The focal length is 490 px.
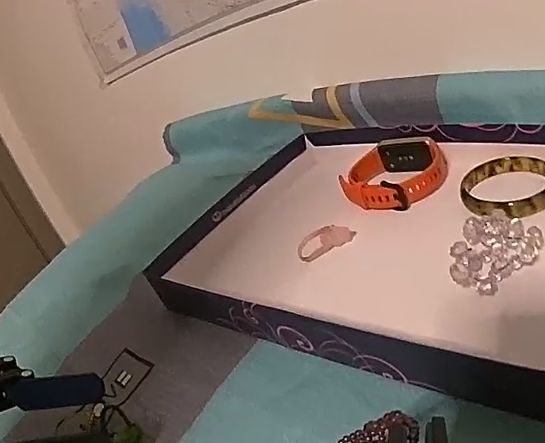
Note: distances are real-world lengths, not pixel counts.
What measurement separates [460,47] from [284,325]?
278 millimetres

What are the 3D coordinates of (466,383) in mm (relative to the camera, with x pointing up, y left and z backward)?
(-59, -70, -160)

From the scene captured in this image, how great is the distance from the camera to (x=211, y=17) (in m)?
0.545

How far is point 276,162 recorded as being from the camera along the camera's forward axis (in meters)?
0.404

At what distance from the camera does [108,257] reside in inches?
18.90

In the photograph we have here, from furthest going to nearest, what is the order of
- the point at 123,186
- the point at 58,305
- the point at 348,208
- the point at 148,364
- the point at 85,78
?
the point at 123,186
the point at 85,78
the point at 58,305
the point at 348,208
the point at 148,364

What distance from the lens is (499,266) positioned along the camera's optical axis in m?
0.220

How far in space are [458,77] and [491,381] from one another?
29.2 cm

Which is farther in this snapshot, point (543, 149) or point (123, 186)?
point (123, 186)

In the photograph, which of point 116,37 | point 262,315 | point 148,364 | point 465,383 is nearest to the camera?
point 465,383

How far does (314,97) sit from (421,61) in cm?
12.5

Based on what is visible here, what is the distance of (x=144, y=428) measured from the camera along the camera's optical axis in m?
0.245

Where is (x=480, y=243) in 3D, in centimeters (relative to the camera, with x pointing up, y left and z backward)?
(-1.0, -11.0, -24.1)

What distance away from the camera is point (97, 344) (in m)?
0.345

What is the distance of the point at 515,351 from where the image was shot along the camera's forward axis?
0.576ft

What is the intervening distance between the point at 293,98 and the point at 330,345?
0.352m

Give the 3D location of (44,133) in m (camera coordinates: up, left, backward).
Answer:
(0.255, 0.625, -1.198)

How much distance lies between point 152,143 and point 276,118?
352mm

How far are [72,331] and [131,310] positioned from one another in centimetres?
7.0

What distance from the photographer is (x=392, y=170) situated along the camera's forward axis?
1.149 feet

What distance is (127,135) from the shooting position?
0.866 meters

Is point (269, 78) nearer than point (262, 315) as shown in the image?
No

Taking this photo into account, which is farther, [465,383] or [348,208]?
[348,208]
